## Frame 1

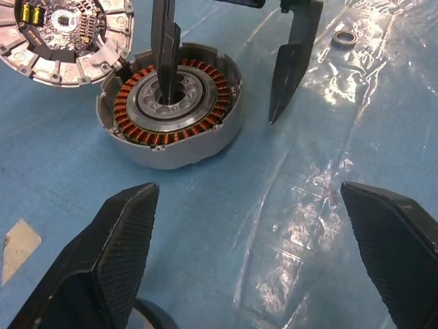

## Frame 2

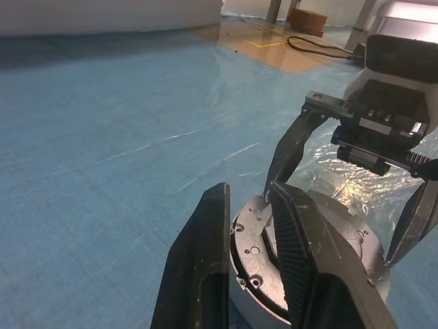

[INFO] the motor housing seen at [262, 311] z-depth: 14 cm
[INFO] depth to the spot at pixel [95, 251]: 18 cm
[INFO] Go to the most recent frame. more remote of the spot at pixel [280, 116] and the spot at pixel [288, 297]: The spot at pixel [280, 116]
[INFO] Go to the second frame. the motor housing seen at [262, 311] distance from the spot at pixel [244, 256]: 3 cm
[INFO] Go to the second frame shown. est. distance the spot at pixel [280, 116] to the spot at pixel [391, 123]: 22 cm
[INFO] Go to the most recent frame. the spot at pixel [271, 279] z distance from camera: 15 cm
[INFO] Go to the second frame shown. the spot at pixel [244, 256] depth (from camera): 15 cm
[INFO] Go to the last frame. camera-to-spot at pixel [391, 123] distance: 17 cm
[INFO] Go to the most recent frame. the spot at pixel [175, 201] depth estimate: 22 cm
